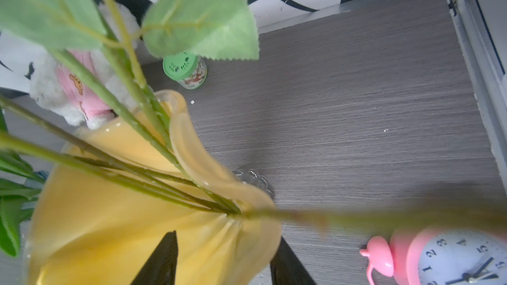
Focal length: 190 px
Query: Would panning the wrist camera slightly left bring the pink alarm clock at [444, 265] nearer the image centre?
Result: no
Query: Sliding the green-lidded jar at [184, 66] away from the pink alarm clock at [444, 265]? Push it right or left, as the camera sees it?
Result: left
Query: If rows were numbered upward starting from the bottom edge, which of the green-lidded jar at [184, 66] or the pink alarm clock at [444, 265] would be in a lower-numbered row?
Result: the pink alarm clock
